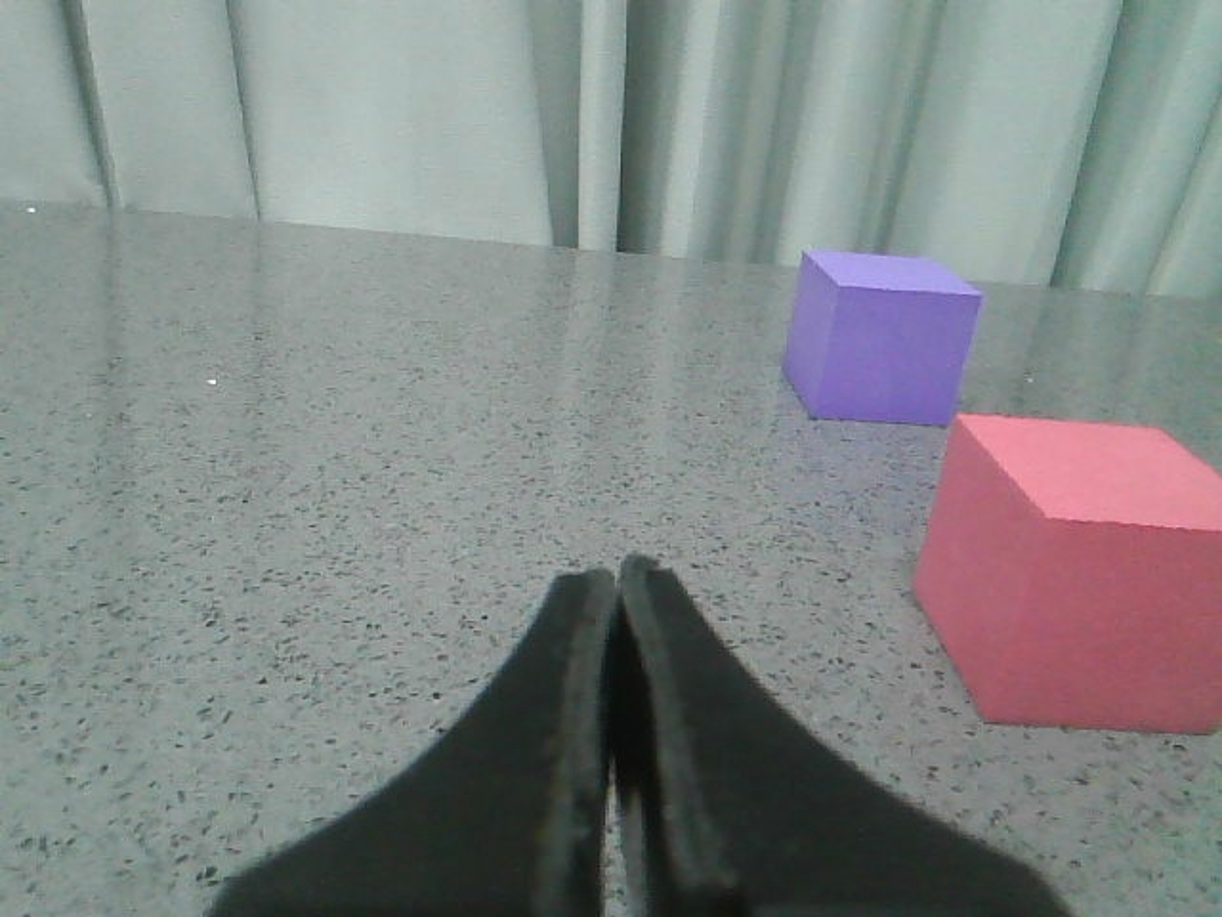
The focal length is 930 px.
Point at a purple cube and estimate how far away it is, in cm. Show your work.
Location: (884, 323)
Endpoints: (789, 331), (968, 345)
Apparent size = √((968 − 789)² + (345 − 331)²) = 180 px
Physical size ≈ 8.0 cm
Depth = focal length × physical size ÷ apparent size = 930 × 8.0 ÷ 180 = 41.3 cm
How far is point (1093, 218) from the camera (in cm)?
65.9
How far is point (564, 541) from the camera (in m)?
0.293
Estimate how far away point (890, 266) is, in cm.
41.5
